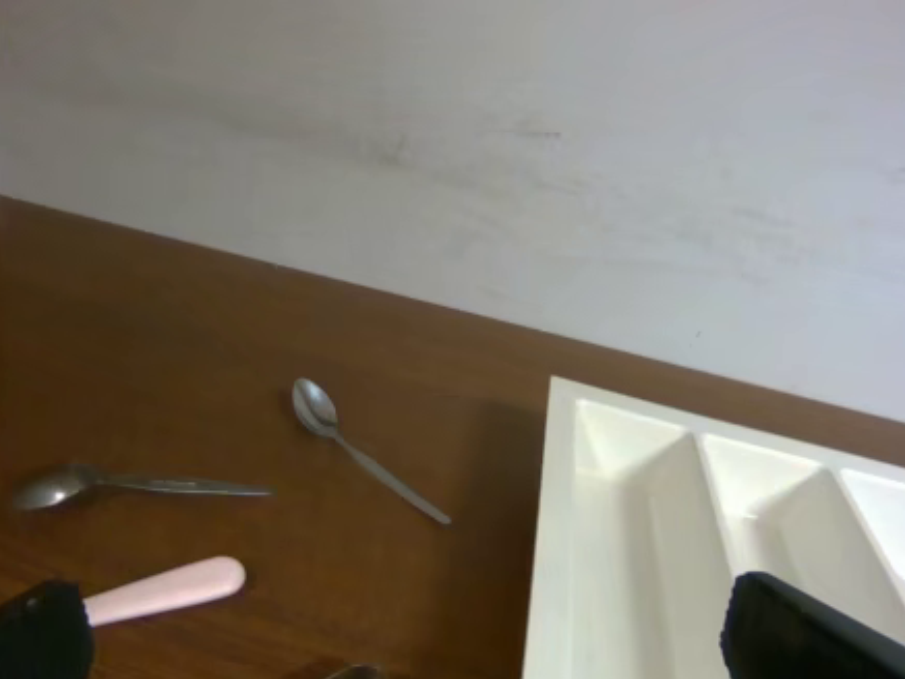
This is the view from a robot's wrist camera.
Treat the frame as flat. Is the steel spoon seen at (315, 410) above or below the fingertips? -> Above
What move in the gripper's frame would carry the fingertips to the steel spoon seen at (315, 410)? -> 2.4in left, 5.4in down and 12.0in forward
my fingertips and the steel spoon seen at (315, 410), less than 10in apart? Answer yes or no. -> No
